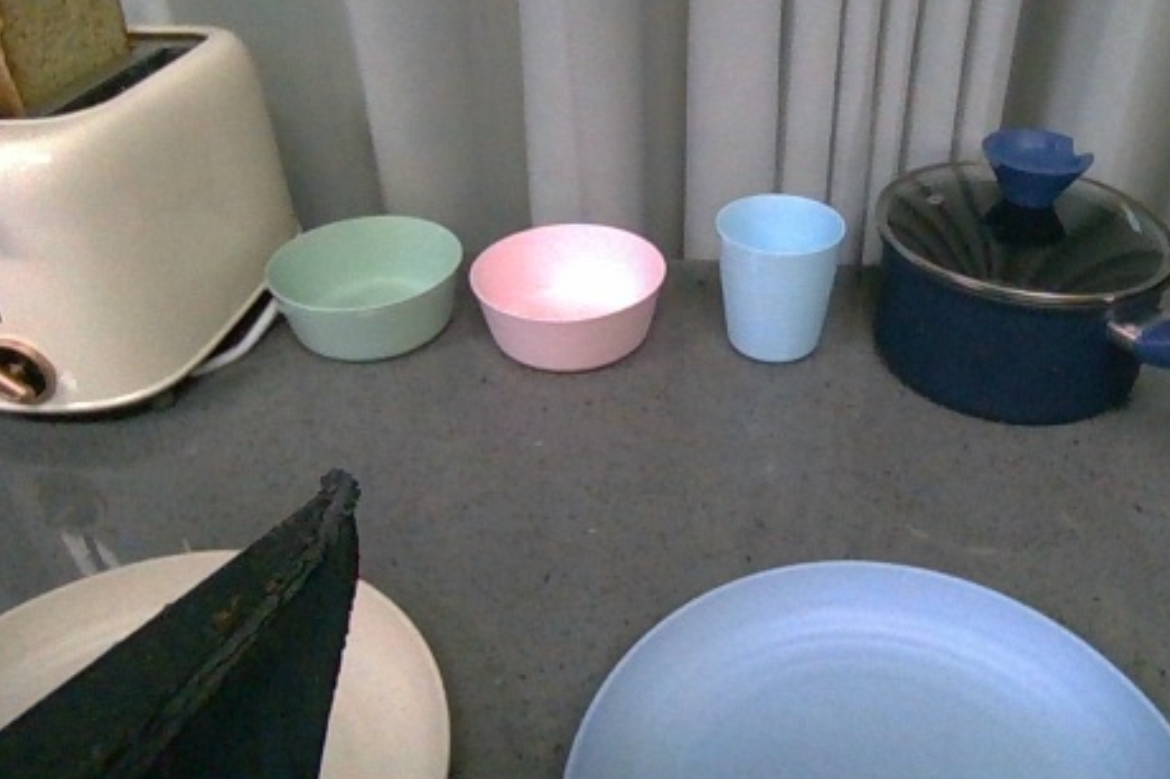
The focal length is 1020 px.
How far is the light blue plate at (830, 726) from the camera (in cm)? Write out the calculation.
Physical size ≈ 21.2 cm
Opposite edges: (581, 728), (1168, 728)
Size in the image = 1168 − 581 = 587 px
Distance from the camera = focal length × physical size / size in the image = 1020 × 21.2 / 587 = 36.8 cm
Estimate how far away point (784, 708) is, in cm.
39.1
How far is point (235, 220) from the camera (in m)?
0.605
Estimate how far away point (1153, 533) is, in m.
0.487
